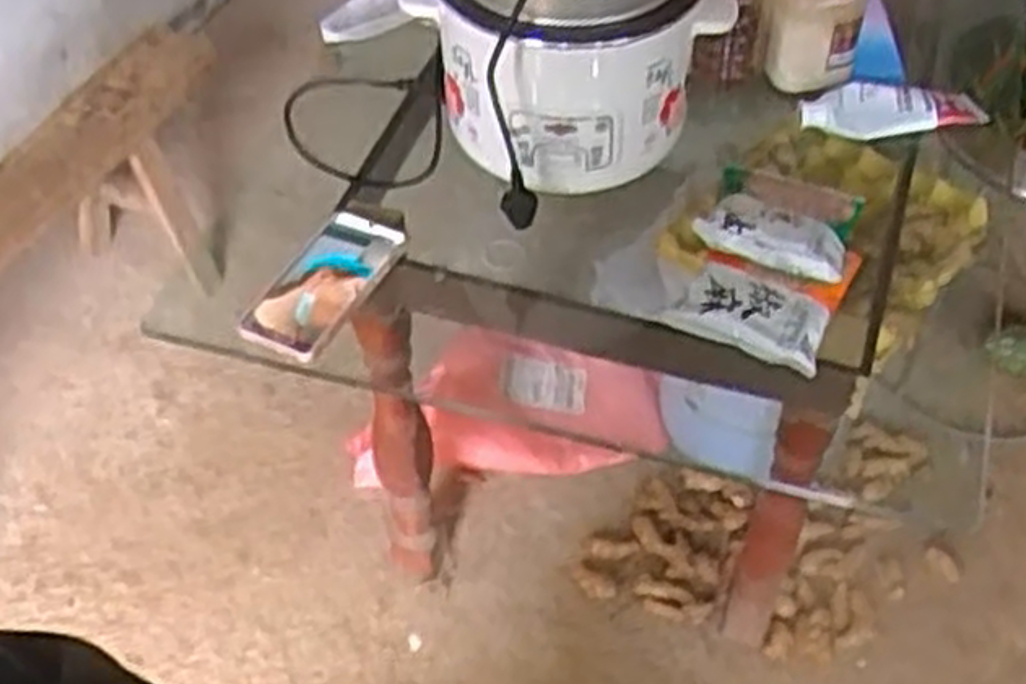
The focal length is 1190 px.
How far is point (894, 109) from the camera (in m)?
1.230
